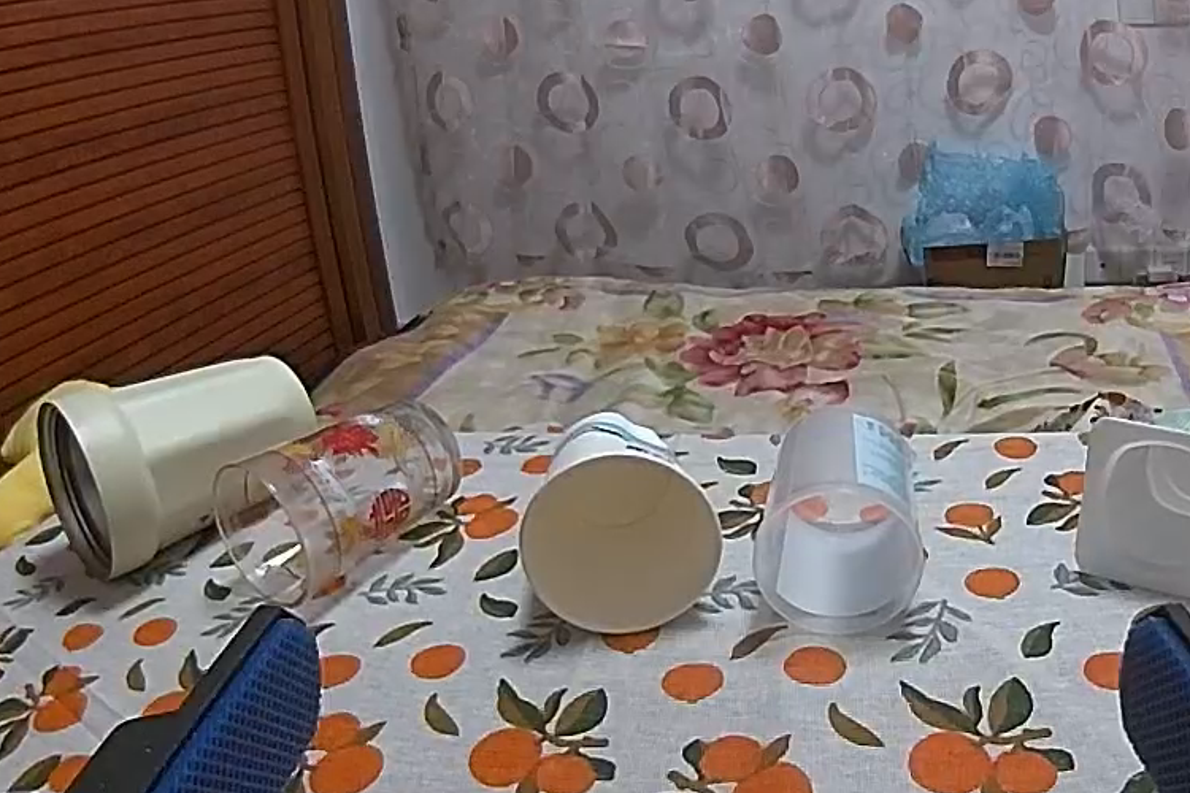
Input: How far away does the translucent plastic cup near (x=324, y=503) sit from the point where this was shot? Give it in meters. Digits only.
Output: 0.367
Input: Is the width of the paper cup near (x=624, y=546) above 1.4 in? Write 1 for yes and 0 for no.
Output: 1
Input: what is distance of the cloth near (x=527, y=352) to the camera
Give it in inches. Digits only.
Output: 54.7
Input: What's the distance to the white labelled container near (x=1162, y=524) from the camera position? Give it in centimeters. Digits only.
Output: 32.3
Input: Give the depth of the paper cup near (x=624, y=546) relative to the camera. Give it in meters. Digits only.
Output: 0.338
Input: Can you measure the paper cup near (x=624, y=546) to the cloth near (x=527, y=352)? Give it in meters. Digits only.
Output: 1.080
